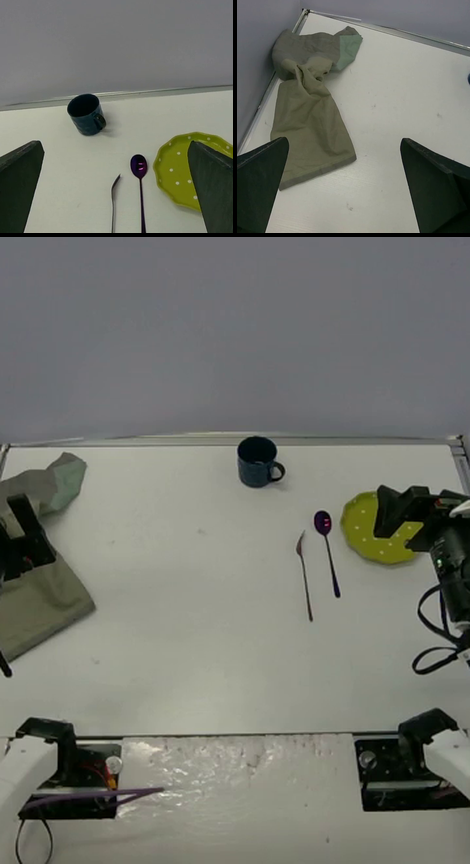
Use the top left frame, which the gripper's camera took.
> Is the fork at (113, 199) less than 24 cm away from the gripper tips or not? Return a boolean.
false
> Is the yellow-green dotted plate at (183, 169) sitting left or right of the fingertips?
right
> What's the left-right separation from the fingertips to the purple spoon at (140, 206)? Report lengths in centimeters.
5.7 cm to the right
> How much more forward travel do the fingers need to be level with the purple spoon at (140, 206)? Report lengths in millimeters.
105 mm
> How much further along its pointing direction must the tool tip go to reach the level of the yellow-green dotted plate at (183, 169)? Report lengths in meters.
0.180 m
